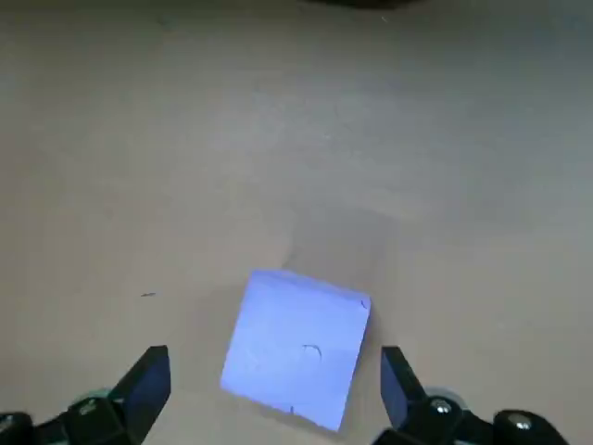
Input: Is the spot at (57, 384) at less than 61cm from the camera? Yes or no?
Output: yes
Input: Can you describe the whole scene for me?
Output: A pale purple-blue block with a roughly square face sits on a plain greyish-beige surface. Two dark gripper fingers reach in from the bottom corners, one on either side of it. A few small dark marks show on the block and the surface.
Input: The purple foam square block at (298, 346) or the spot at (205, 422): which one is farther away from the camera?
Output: the spot at (205, 422)
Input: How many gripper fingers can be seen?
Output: Two
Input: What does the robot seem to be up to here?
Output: Getting ready to grasp something
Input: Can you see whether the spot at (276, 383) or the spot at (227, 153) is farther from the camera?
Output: the spot at (227, 153)
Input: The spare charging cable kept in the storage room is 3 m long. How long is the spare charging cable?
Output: The spare charging cable is 3 m long.
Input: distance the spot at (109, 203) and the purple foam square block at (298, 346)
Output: 18.5cm
